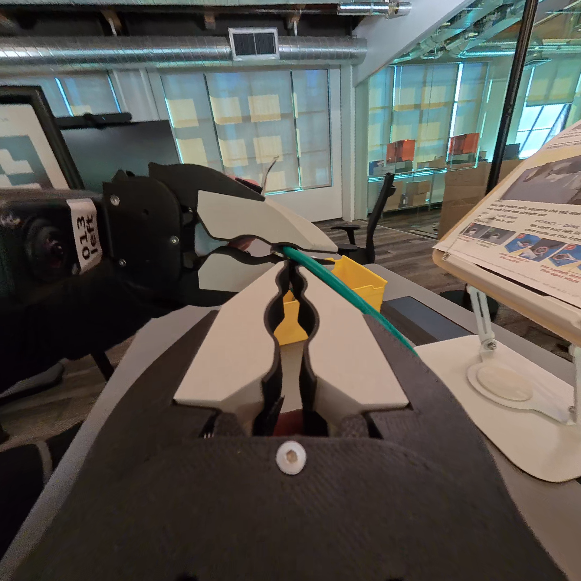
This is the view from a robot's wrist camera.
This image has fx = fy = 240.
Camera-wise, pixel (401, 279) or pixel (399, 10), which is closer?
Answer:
pixel (401, 279)
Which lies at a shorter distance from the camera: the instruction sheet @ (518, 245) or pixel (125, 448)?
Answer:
pixel (125, 448)
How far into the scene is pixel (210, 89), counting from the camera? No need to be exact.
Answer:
~421cm
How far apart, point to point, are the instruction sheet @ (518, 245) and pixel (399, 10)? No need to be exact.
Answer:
~450cm
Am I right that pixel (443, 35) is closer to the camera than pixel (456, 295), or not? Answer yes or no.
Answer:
no
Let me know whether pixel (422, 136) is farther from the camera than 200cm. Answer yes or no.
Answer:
yes
